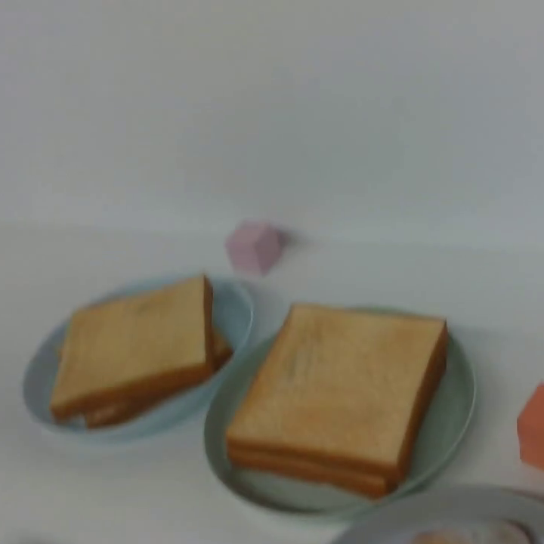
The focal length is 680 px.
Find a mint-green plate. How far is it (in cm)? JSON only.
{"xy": [286, 496], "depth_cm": 42.7}
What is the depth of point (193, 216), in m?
0.718
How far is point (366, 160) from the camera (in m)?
0.597
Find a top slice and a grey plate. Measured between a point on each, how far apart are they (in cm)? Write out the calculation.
Top slice: at (135, 353), depth ≈ 51.9 cm
Grey plate: at (434, 508), depth ≈ 38.6 cm
Gap in the image plane ≈ 22.6 cm
Depth gap = 51.9 − 38.6 = 13.3 cm
Distance = √(gap in the image plane² + depth gap²) = √(22.6² + 13.3²) = 26.2 cm
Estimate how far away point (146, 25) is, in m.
0.592
